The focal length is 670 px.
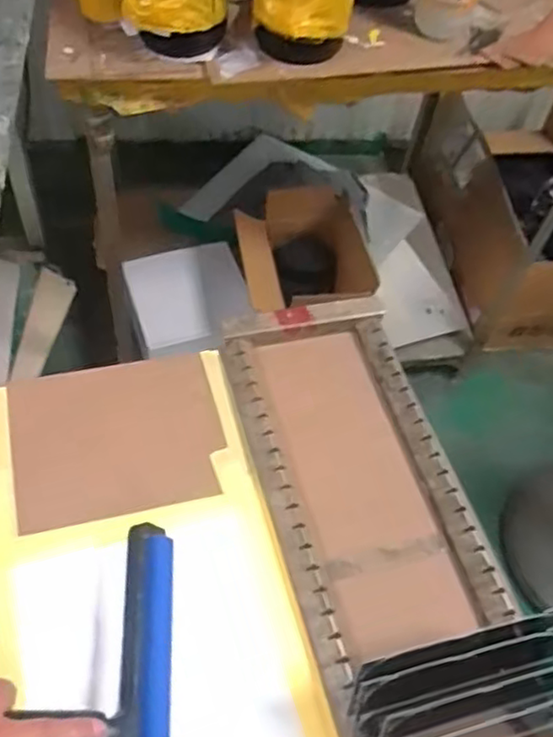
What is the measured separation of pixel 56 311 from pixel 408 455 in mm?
1113

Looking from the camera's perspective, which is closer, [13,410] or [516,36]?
[13,410]

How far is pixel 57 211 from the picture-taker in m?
1.986

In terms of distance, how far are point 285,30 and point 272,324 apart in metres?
0.384

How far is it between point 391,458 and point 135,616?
28.5 centimetres

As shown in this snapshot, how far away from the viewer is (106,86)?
0.864 metres

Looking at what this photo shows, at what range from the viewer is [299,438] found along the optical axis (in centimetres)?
68.0

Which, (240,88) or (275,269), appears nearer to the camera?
(240,88)

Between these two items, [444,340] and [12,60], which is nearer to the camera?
[12,60]

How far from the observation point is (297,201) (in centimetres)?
143.4

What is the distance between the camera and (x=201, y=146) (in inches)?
79.94

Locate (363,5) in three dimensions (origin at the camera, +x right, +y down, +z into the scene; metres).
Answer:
(0.122, -0.521, 1.001)

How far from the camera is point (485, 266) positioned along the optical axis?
1.735 metres

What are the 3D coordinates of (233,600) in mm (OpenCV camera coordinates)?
(-37, 196, 558)

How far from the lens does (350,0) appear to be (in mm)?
850

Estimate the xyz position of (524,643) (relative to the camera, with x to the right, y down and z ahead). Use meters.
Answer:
(0.177, 0.198, 0.494)

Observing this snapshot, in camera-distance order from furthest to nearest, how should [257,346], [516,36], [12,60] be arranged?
[516,36] → [12,60] → [257,346]

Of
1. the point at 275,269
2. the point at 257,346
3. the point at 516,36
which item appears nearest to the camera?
the point at 257,346

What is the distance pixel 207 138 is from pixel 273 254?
2.247 feet

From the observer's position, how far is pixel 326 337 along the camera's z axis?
73.8cm

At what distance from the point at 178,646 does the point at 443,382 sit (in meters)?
1.250

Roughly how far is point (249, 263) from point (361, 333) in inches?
31.81

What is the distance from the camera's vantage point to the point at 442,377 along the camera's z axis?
1687 mm
